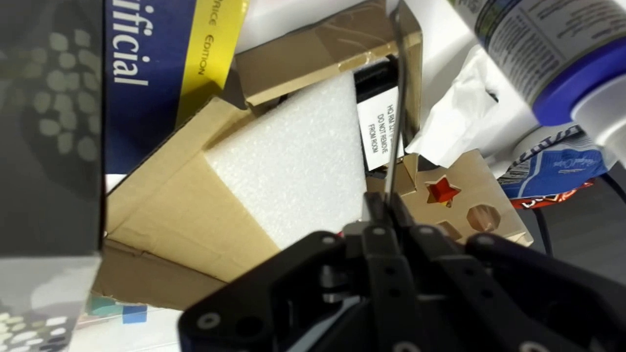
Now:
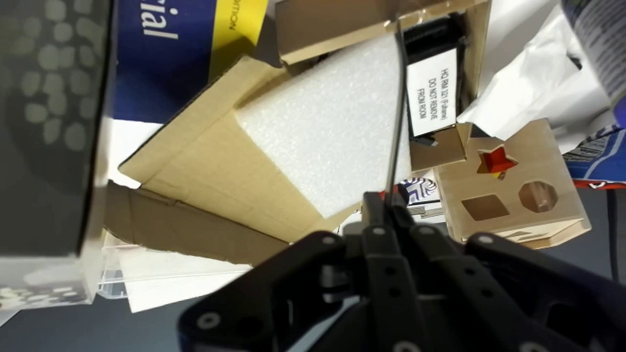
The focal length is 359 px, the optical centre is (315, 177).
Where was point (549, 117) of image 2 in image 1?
[479, 147]
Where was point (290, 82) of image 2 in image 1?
[256, 121]
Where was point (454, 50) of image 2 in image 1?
[396, 87]
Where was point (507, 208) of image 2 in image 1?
[460, 232]
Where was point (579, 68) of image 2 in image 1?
[496, 101]
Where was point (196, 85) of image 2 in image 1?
[163, 131]
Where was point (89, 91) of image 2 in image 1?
[95, 110]
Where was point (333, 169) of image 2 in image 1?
[298, 208]
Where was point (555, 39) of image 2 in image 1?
[475, 76]
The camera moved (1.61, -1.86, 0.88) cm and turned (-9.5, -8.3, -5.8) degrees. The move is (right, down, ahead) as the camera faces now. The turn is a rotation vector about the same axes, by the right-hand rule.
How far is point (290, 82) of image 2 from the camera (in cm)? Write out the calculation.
In image 1: (256, 121)
Lens distortion: small
With the camera's turn undone = (256, 121) rotated by (9.5, 8.3, 5.8) degrees = (316, 56)
Disparity in x = 316 - 290 = 26 px
Pixels from centre = 316 - 315 = 1 px
Depth = (focal length * move right - pixels from centre * move ahead) / disparity = (359 * 1.61 - 1 * 0.88) / 26 = (577.99 - 0.88) / 26 = 577.11 / 26 = 22.2 cm
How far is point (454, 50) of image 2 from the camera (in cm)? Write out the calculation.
In image 1: (396, 87)
Lens distortion: small
With the camera's turn undone = (396, 87) rotated by (9.5, 8.3, 5.8) degrees = (473, 27)
Disparity in y = 27 - 50 = -23 px
Pixels from centre = 27 - 177 = -150 px
Depth = (focal length * move down - pixels from centre * move ahead) / disparity = (359 * (-1.86) - (-150) * 0.88) / (-23) = (-667.74 - (-132)) / (-23) = -535.74 / (-23) = 23.3 cm
